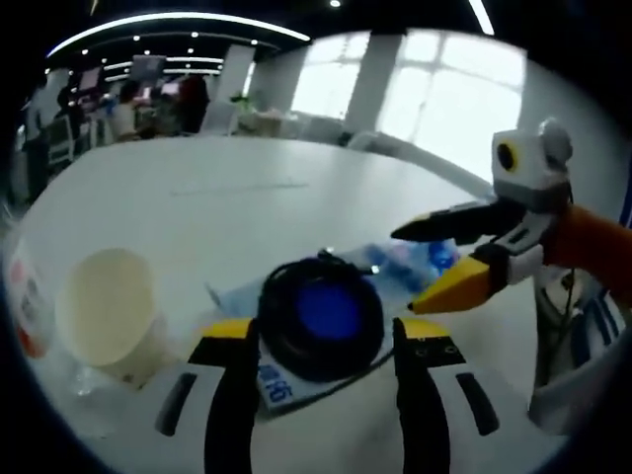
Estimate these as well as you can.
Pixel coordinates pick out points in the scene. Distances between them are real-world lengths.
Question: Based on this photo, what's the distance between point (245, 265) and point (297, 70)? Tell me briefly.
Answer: Looks like 5.00 m.

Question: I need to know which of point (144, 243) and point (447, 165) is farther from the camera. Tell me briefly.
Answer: I'd go with point (447, 165).

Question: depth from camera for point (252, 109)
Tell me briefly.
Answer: I'd estimate 2.75 m.

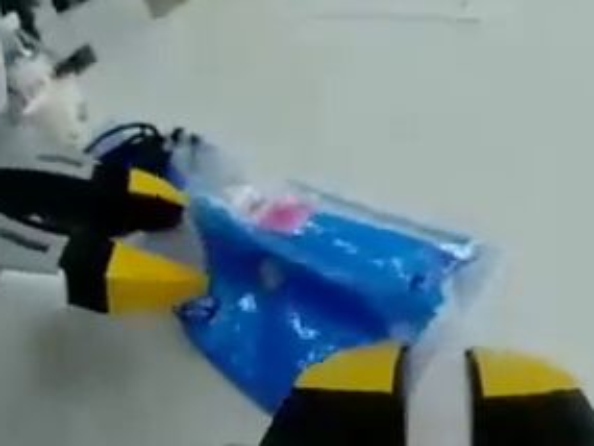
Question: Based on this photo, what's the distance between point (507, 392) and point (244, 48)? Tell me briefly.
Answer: Looks like 0.48 m.

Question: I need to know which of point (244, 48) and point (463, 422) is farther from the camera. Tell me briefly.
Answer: I'd go with point (244, 48).

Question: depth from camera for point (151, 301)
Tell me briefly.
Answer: I'd estimate 0.19 m.

